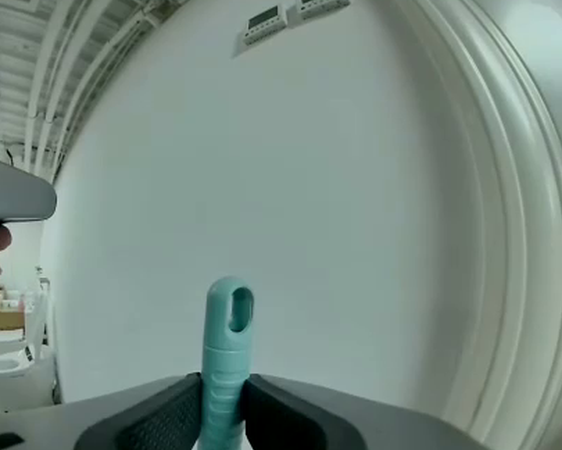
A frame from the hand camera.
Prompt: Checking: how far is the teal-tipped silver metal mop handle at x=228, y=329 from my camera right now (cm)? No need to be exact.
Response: ~9 cm

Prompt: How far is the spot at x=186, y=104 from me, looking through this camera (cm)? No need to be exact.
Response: ~41 cm

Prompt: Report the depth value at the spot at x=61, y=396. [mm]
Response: ~723 mm

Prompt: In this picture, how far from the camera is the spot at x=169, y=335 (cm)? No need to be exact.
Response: ~28 cm

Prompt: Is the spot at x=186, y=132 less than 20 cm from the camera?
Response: No

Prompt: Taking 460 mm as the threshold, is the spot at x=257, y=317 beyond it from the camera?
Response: No

